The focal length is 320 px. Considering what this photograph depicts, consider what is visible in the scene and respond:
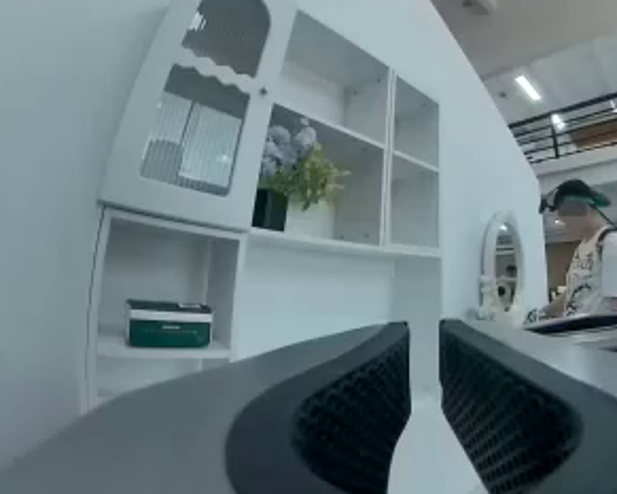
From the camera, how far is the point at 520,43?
385.6 centimetres

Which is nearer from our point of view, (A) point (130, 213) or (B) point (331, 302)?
(A) point (130, 213)

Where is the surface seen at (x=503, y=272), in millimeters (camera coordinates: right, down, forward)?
(1200, 210, 1792)

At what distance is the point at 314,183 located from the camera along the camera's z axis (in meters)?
0.918

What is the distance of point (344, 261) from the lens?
1.147m

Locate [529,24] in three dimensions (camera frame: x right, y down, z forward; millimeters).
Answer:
(3584, -3762, 3678)

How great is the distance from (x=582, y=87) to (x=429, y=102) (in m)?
5.590

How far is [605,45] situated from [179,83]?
642.0 cm

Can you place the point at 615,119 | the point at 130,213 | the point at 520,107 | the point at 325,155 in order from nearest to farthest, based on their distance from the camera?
the point at 130,213 → the point at 325,155 → the point at 615,119 → the point at 520,107

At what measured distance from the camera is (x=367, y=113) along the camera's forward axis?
1028 millimetres

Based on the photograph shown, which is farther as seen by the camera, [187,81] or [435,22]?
[435,22]

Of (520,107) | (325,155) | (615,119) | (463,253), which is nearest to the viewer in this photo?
(325,155)

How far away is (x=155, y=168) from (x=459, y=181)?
148.9 centimetres

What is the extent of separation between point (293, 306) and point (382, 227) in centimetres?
37.0

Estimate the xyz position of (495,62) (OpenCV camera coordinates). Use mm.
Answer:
(3105, -3168, 4251)

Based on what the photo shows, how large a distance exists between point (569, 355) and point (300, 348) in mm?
78

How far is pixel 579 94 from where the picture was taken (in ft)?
12.881

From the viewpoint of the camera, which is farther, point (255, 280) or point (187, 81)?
point (255, 280)

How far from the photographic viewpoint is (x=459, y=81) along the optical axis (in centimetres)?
169.0

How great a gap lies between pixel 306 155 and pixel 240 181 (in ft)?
0.842

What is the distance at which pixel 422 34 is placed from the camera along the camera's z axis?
1.508 m

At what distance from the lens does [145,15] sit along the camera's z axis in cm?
75.5

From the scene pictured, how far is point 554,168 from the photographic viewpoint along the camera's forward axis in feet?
11.301
